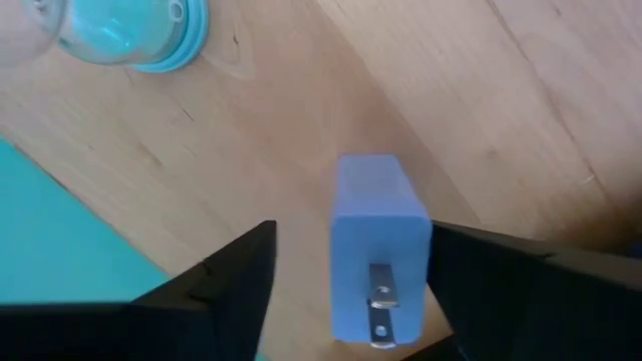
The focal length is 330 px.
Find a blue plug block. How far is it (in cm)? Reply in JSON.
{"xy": [382, 226], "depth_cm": 8.4}
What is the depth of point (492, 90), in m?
0.12
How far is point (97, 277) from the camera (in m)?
0.17
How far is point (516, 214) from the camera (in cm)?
14.3
